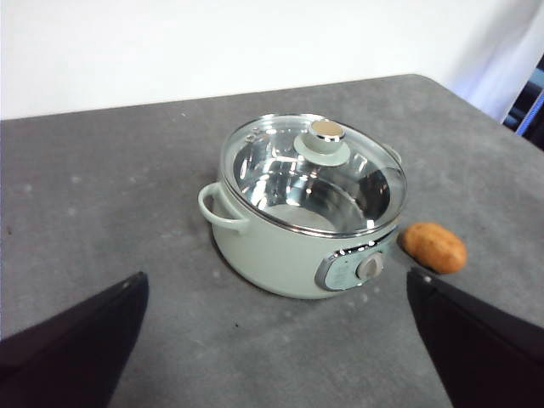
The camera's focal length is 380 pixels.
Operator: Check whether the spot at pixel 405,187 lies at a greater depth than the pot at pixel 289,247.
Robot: yep
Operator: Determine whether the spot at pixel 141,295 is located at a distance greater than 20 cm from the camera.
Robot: nope
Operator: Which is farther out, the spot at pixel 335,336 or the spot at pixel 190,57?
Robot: the spot at pixel 190,57
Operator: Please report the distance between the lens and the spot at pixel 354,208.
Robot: approximately 57.5 cm
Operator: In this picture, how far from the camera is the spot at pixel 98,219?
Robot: approximately 54.1 cm
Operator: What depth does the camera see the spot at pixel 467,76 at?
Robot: approximately 130.6 cm
